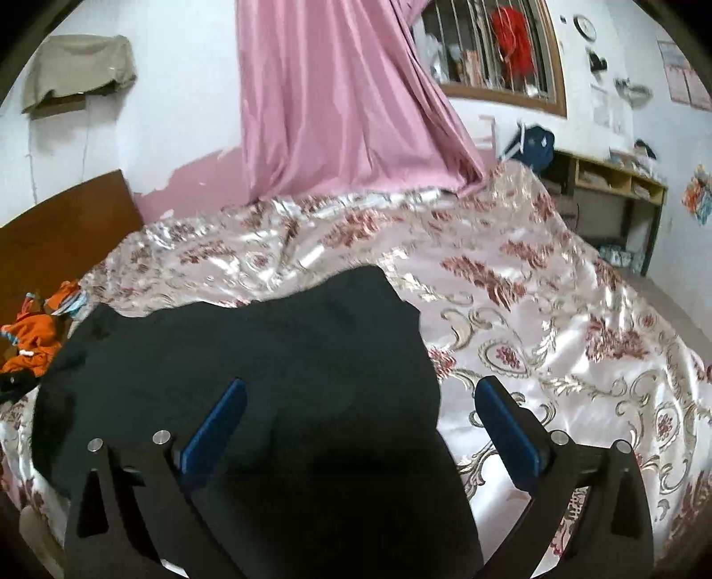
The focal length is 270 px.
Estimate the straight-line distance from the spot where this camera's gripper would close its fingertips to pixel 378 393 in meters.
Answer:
0.069

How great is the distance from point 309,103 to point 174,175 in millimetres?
861

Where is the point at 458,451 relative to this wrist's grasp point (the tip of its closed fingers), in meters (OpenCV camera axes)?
(0.085, 0.090, 0.065)

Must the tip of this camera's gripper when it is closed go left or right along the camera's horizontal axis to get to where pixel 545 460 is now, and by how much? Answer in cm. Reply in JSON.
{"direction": "right", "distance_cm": 5.3}

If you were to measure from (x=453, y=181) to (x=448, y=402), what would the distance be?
1.151 m

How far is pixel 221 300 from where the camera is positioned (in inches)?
20.97

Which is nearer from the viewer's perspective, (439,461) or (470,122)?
(439,461)

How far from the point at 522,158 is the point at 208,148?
5.264ft

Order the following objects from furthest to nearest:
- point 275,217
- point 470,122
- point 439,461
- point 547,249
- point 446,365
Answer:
point 470,122 → point 275,217 → point 547,249 → point 446,365 → point 439,461

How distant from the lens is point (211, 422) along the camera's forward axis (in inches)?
3.11

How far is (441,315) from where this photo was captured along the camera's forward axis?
1.159 ft

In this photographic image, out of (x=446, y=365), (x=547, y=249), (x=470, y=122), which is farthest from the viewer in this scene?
(x=470, y=122)

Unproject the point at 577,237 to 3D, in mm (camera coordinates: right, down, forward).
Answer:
(719, -207, 663)

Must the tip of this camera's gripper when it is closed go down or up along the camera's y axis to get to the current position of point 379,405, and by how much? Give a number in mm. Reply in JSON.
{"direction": "down", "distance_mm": 36}

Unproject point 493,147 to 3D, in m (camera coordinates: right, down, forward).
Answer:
(0.753, -0.846, 1.200)

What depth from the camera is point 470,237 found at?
0.691 m

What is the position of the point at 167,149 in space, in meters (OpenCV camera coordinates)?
(-1.076, -0.863, 1.108)

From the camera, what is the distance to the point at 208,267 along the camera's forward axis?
0.612 metres

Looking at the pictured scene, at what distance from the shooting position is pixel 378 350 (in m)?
0.220

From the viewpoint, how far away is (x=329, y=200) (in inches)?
42.21

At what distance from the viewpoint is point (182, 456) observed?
5.9 cm

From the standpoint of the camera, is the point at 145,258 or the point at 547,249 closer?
the point at 547,249

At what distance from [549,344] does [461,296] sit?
17.7 centimetres

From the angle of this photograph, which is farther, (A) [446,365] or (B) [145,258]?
(B) [145,258]

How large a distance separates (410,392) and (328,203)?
3.286 feet

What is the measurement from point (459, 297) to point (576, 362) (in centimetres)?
22.5

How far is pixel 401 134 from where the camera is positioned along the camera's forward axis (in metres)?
1.079
